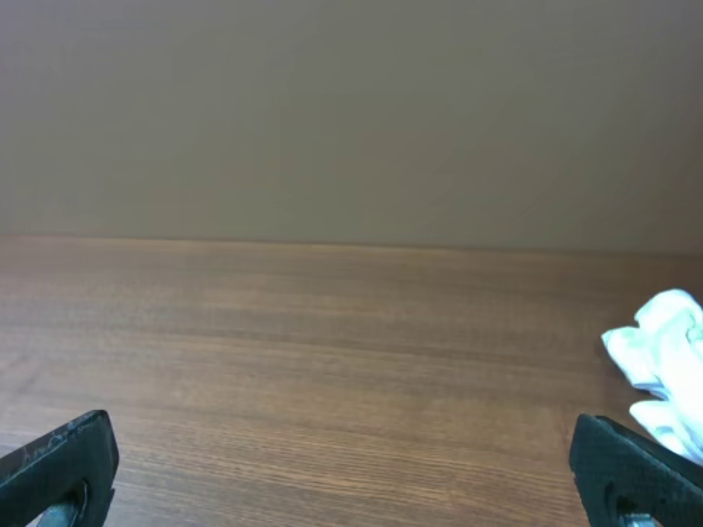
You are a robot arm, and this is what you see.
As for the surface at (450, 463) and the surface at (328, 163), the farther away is the surface at (328, 163).
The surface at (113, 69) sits 23.2 in from the camera.
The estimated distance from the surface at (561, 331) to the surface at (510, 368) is 3.0 in.
